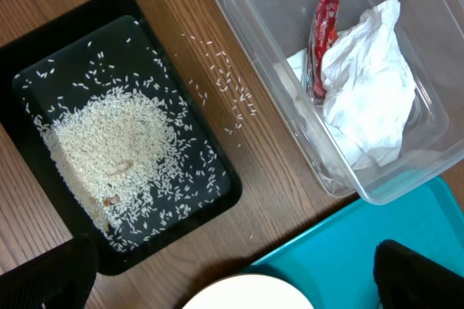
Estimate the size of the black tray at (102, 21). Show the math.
True span: about 27.6 cm
Edge pixels: (45, 25), (174, 240)
Span in pixels = sqrt((174 - 45)^2 + (240 - 25)^2) = 251 px
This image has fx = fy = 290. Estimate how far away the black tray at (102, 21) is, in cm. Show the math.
Depth = focal length * true span / span in pixels = 290 * 27.6 / 251 = 31.9 cm
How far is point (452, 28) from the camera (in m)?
0.297
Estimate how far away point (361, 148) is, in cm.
35.2
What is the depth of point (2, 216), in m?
0.338
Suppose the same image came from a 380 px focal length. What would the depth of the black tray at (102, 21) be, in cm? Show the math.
Depth = focal length * true span / span in pixels = 380 * 27.6 / 251 = 41.8 cm
